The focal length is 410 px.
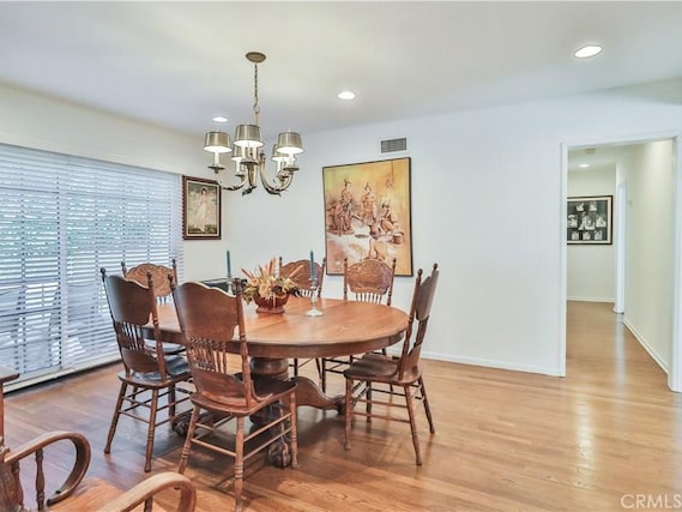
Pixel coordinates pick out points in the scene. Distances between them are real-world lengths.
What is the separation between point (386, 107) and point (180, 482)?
11.8 ft

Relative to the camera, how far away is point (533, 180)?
3775 mm

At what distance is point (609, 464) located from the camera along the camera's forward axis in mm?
2244

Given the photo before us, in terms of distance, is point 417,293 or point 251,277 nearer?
point 417,293

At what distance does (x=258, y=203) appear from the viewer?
17.6 feet

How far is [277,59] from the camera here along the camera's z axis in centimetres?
283

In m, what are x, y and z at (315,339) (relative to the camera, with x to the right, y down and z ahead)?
(-0.12, 0.41, 2.02)

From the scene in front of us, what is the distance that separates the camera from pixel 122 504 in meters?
0.95

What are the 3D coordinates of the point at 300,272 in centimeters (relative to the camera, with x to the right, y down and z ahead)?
(-36, 15, 360)

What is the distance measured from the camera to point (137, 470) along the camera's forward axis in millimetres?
2273

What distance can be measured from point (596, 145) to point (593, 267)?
534cm

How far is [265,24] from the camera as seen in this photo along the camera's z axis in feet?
7.81

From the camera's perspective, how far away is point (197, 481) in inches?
85.6

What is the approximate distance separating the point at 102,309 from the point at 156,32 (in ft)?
9.37

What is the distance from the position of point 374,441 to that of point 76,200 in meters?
3.48

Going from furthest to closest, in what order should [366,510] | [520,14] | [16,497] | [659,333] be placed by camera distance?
[659,333]
[520,14]
[366,510]
[16,497]

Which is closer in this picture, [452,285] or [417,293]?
[417,293]

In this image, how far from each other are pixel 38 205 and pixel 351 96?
115 inches

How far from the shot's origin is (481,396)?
3.26 meters

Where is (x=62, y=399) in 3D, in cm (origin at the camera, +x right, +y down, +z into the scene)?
(-223, 115, 330)

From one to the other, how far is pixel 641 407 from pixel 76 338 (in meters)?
4.89

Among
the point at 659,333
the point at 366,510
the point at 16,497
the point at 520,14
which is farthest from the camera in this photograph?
the point at 659,333

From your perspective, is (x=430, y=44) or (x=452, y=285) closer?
(x=430, y=44)
